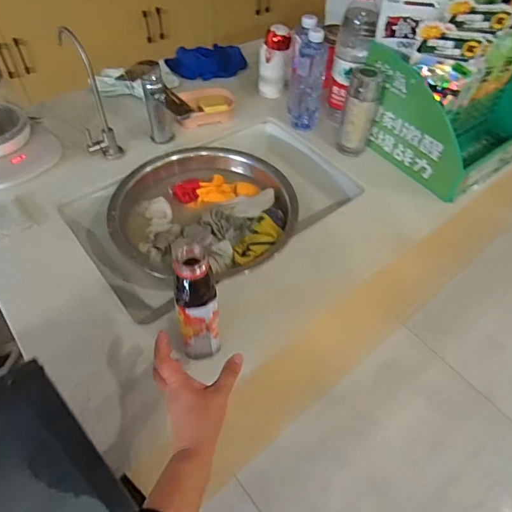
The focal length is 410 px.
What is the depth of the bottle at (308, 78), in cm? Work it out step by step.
Opposite edges: (314, 27), (301, 131)
Real size ~ 23.9 cm
Size in pixels = sqrt((314 - 301)**2 + (131 - 27)**2) = 105 px
Distance = focal length * real size / size in pixels = 410 * 23.9 / 105 = 93.3 cm
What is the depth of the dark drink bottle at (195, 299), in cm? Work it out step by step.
Opposite edges: (189, 240), (202, 358)
Real size ~ 15.8 cm
Size in pixels = sqrt((202 - 189)**2 + (358 - 240)**2) = 119 px
Distance = focal length * real size / size in pixels = 410 * 15.8 / 119 = 54.4 cm
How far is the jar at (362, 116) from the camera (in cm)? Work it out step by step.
Opposite edges: (370, 66), (349, 155)
Real size ~ 20.1 cm
Size in pixels = sqrt((370 - 349)**2 + (155 - 66)**2) = 91 px
Distance = focal length * real size / size in pixels = 410 * 20.1 / 91 = 90.6 cm
